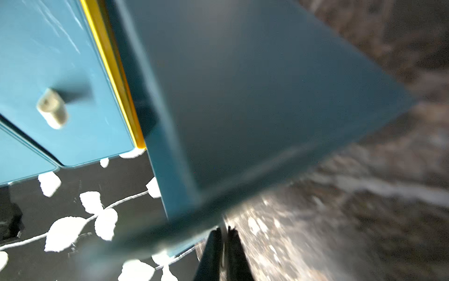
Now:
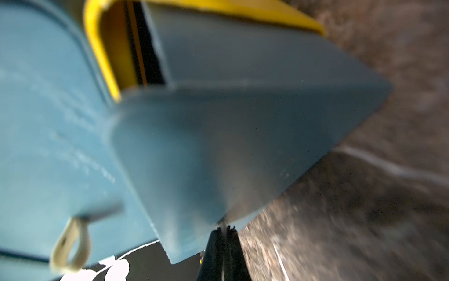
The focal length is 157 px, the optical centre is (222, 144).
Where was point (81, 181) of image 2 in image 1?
[53, 43]
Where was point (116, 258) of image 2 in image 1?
[103, 208]
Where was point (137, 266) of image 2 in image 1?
[124, 214]
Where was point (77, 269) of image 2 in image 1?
[59, 120]
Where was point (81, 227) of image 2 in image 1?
[59, 97]
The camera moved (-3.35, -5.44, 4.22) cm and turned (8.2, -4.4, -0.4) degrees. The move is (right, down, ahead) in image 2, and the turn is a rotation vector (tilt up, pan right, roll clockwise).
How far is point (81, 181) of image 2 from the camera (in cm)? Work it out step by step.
Match in image 1: (53, 43)
Lens distortion: small, but non-square pixels can throw off triangulation
Depth ≈ 6.2 cm
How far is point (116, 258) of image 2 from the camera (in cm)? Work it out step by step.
Match in image 1: (103, 208)
Lens distortion: small, but non-square pixels can throw off triangulation
Depth ≈ 48.5 cm
